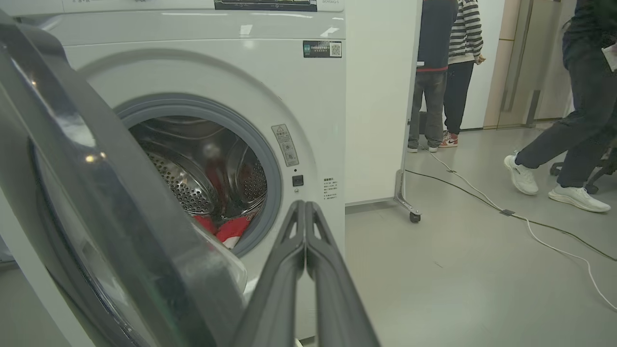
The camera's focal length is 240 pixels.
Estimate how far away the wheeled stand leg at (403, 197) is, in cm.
123.5
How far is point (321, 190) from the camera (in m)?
0.45
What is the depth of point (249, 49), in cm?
34.2
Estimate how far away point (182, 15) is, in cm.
31.0
